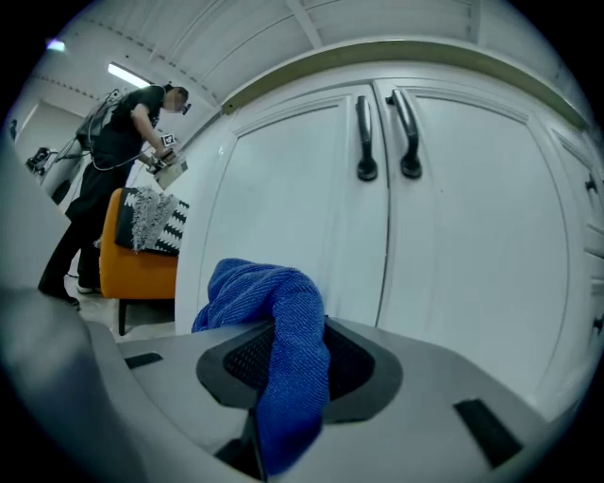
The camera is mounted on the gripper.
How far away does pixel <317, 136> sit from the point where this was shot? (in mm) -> 138 millimetres
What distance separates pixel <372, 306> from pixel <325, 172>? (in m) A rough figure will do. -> 0.12 metres
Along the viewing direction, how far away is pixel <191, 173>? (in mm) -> 1714 millimetres
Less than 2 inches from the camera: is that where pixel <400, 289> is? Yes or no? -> no
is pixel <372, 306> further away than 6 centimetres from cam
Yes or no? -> yes
